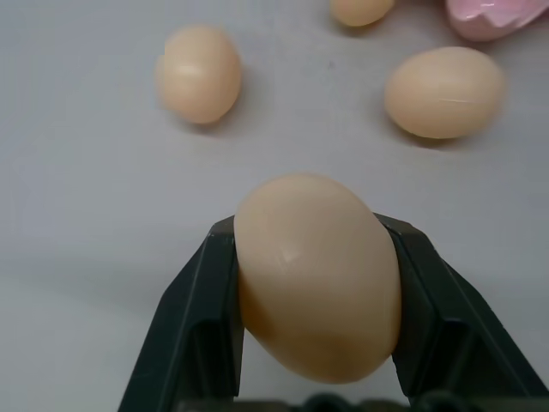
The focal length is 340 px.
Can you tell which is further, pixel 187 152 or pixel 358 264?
pixel 187 152

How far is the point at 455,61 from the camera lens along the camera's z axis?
4.99 inches

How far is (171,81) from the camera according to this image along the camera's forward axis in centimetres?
14.1

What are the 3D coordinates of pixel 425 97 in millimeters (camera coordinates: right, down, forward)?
(59, -43, 131)

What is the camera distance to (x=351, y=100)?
0.161 meters

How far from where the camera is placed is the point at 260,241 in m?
0.070

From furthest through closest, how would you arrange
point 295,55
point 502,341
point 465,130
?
point 295,55, point 465,130, point 502,341

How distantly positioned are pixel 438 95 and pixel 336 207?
85mm

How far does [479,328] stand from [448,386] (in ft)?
0.043

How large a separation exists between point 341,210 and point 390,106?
92mm

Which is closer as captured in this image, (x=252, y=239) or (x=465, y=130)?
(x=252, y=239)

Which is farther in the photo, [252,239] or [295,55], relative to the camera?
[295,55]

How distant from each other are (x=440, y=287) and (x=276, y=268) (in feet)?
0.102

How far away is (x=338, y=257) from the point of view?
0.219 feet

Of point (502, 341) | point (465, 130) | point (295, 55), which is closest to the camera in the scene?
point (502, 341)

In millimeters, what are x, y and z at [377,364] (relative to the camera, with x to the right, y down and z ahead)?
(21, 33, 70)

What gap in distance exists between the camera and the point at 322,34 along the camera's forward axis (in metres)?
0.181

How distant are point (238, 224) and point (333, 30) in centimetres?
15.1

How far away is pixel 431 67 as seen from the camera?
0.127 meters

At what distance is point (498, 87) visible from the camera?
0.431 feet

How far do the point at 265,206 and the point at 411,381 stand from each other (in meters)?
0.046

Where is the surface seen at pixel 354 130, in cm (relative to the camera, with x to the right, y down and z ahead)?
(3.6, -3.5, 15.3)

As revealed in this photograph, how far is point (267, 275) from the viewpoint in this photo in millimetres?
68
